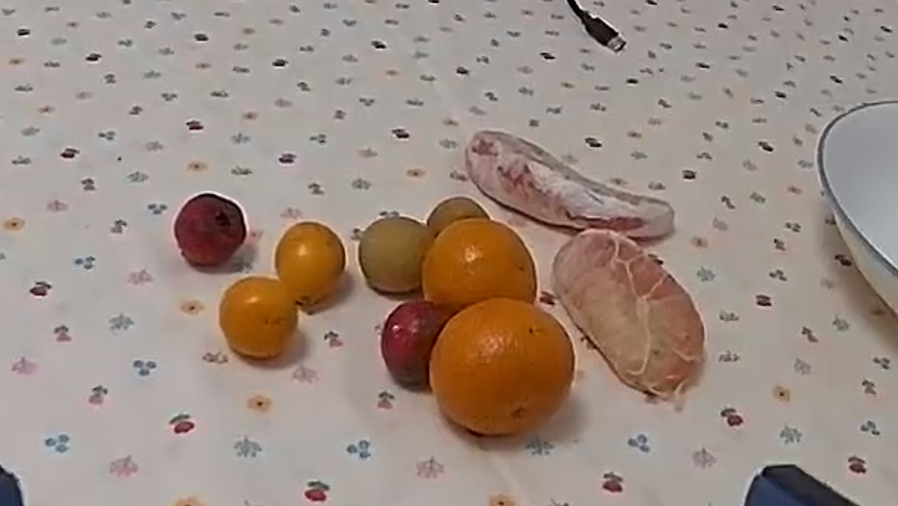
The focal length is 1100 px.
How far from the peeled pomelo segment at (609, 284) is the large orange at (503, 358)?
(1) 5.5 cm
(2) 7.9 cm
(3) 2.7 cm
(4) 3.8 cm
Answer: (2)
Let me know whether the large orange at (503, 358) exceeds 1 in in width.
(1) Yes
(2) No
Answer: (1)
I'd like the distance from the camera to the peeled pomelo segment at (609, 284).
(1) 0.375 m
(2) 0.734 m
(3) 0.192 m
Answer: (1)
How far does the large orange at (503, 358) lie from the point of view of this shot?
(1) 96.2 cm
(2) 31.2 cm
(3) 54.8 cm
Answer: (2)
